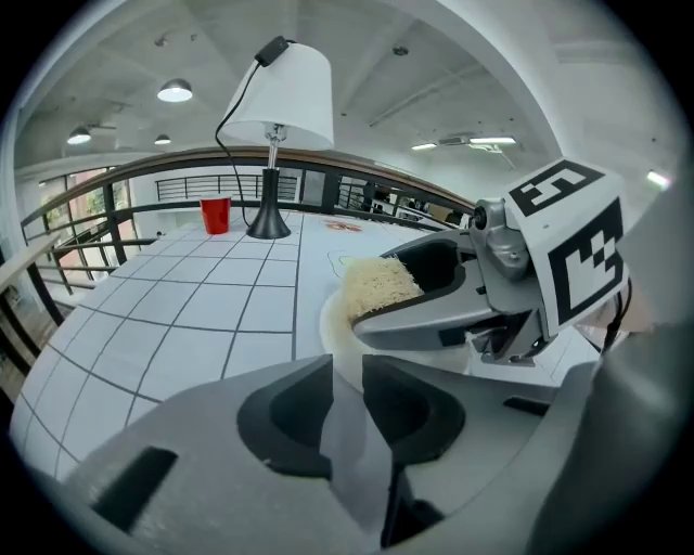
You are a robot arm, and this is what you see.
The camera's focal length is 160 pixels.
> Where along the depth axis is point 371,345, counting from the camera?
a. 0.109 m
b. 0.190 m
a. 0.109 m
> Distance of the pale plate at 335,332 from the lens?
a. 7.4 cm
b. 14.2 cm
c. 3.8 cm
b. 14.2 cm
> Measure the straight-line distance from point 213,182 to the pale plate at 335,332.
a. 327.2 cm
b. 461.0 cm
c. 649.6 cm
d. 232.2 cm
c. 649.6 cm
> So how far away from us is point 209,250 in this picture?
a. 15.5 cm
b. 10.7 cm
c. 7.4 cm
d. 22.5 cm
d. 22.5 cm
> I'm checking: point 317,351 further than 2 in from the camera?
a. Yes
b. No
a. Yes
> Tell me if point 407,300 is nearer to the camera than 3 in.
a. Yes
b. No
b. No
